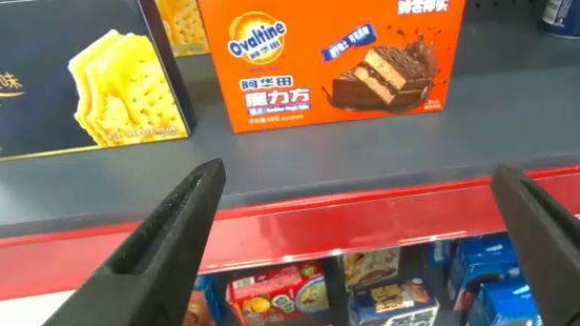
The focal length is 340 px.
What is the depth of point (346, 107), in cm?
26.5
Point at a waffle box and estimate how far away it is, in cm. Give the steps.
Location: (355, 66)
Endpoints: (214, 66), (452, 66)
Span in the image = 452 - 214 = 238 px
Actual span ≈ 17.0 cm
Distance = focal length · actual span / span in the image = 340 · 17.0 / 238 = 24.3 cm
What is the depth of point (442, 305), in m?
0.57
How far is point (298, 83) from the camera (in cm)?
24.5
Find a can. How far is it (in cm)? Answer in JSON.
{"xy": [575, 19], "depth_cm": 38.0}
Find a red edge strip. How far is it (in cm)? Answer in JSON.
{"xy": [311, 227], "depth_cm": 21.9}
